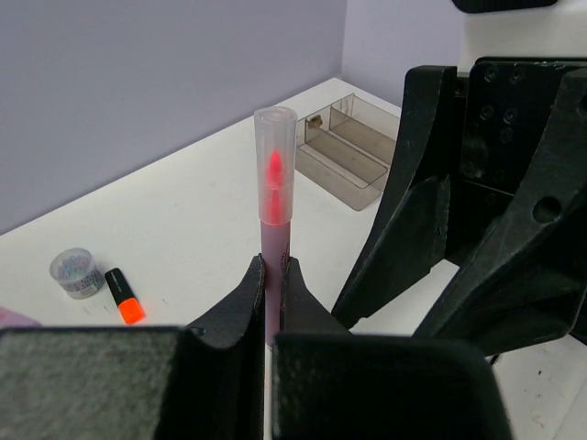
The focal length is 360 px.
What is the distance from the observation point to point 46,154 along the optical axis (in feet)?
2.014

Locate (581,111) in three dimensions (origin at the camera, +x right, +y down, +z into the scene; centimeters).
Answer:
(8.7, -3.4, 10.8)

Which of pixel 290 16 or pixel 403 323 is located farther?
pixel 290 16

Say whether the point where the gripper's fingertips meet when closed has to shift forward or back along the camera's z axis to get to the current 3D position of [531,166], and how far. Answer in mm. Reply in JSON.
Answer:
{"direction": "back", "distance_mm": 30}

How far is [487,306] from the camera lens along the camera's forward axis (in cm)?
12.6

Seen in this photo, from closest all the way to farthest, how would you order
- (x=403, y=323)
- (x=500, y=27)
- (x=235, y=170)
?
(x=500, y=27)
(x=403, y=323)
(x=235, y=170)

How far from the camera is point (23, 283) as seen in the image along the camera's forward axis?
560 millimetres

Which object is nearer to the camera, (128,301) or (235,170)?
(128,301)

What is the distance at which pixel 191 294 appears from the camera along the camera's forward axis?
0.552 m

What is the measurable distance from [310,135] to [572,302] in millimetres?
725

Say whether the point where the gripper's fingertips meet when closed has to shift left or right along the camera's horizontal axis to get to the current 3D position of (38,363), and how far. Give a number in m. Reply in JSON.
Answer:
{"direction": "left", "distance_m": 0.017}

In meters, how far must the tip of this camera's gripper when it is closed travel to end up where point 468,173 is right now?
0.097

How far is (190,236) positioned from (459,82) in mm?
545

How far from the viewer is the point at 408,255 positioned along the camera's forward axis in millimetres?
166

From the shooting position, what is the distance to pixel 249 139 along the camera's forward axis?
81.9 cm

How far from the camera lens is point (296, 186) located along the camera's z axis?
71.6cm

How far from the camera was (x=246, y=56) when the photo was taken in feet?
2.593

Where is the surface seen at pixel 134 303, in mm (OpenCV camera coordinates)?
(-233, 120, 526)

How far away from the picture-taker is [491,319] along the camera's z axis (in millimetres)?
133

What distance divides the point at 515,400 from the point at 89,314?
1.956 ft

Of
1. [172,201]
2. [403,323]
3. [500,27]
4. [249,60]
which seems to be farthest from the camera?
[249,60]

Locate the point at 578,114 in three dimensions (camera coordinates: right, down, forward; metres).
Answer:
(0.087, -0.033, 0.108)

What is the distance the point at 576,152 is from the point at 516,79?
4.0cm

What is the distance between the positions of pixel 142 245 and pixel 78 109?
0.845ft

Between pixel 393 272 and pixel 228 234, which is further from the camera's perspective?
pixel 228 234

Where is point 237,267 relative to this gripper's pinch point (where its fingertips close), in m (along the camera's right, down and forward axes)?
(-0.084, 0.056, 0.437)

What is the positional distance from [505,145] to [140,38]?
655 mm
